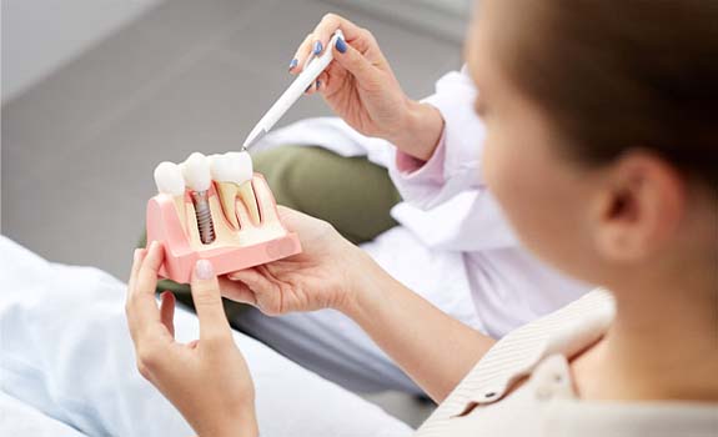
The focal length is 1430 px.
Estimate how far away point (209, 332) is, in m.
0.819
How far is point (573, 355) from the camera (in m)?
0.788
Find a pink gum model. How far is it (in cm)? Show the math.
Pixel: (216, 255)
Edge pixels: (147, 234), (301, 250)
Span in the image = sqrt((301 - 147)^2 + (250 - 234)^2) = 155 px
True span ≈ 9.5 cm
Distance from the camera = focal length * true span / span in the image = 1430 * 9.5 / 155 = 87.6 cm
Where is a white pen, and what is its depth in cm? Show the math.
Pixel: (294, 91)
Edge pixels: (244, 149), (342, 34)
Span in the image = sqrt((342 - 244)^2 + (149 - 34)^2) = 151 px
True span ≈ 9.8 cm
Distance from the camera = focal length * true span / span in the image = 1430 * 9.8 / 151 = 92.8 cm
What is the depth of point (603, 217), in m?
0.639
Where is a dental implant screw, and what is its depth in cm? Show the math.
Pixel: (204, 216)
Edge pixels: (199, 191), (209, 242)
Span in the image = sqrt((209 - 199)^2 + (242 - 191)^2) = 52 px
True span ≈ 3.3 cm
Distance from the camera = focal length * true span / span in the image = 1430 * 3.3 / 52 = 90.8 cm
